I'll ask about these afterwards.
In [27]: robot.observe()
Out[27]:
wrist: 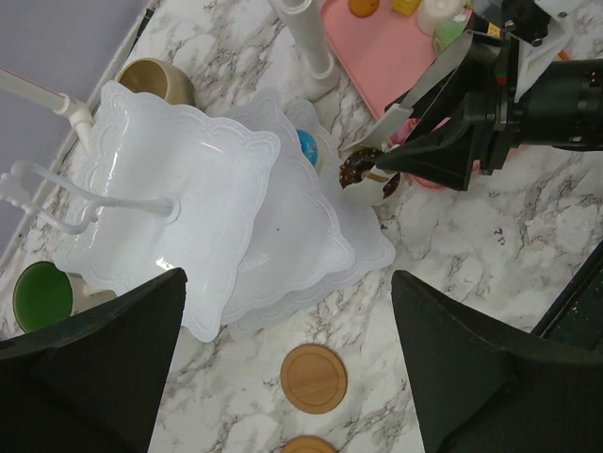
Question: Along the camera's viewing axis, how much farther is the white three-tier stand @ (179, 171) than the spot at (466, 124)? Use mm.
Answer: Taking the spot at (466, 124) as the reference, the white three-tier stand @ (179, 171) is farther away by 36 millimeters.

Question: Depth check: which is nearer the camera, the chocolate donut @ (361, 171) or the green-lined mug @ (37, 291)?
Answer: Of the chocolate donut @ (361, 171) and the green-lined mug @ (37, 291), the shallower in depth is the chocolate donut.

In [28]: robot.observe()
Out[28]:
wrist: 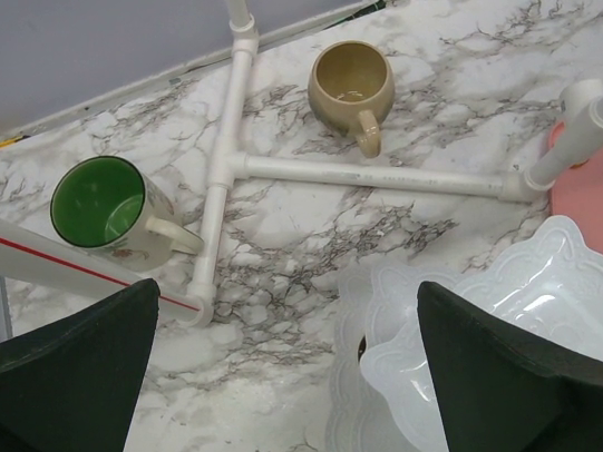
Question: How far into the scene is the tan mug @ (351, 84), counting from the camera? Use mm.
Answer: Looking through the camera, the tan mug @ (351, 84) is about 534 millimeters away.

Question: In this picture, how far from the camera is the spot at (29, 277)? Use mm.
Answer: The camera sees the spot at (29, 277) at a depth of 224 millimeters.

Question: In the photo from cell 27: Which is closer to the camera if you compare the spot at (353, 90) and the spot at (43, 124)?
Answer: Of the spot at (353, 90) and the spot at (43, 124), the one in front from the camera's view is the spot at (353, 90).

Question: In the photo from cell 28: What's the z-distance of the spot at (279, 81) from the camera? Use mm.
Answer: The spot at (279, 81) lies at roughly 599 millimeters from the camera.

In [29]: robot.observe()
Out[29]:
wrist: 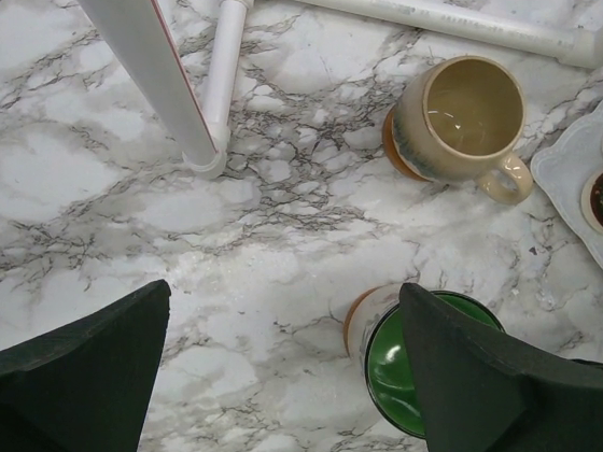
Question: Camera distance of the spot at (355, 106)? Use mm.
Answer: From where the picture was taken, the spot at (355, 106) is about 423 millimeters away.

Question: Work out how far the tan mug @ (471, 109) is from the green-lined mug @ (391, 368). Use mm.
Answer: The distance from the tan mug @ (471, 109) to the green-lined mug @ (391, 368) is 247 millimeters.

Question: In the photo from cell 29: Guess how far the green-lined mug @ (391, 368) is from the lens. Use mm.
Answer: Looking through the camera, the green-lined mug @ (391, 368) is about 285 millimeters away.

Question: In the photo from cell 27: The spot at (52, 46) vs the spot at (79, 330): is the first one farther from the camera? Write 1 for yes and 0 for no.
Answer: 1

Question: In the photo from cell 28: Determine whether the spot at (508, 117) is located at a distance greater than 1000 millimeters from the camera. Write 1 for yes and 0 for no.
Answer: 0

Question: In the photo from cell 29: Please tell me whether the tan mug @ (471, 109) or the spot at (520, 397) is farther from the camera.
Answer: Of the two, the tan mug @ (471, 109) and the spot at (520, 397), the farther is the tan mug @ (471, 109).

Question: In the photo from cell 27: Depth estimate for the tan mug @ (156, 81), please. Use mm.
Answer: The estimated depth of the tan mug @ (156, 81) from the camera is 512 millimeters.

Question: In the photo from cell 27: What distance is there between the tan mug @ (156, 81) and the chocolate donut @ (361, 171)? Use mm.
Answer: Going straight from the tan mug @ (156, 81) to the chocolate donut @ (361, 171) covers 327 millimeters.

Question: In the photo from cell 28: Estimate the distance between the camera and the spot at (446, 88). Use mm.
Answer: The spot at (446, 88) appears at a camera distance of 570 millimeters.

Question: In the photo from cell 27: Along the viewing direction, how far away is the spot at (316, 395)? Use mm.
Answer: The spot at (316, 395) appears at a camera distance of 482 millimeters.

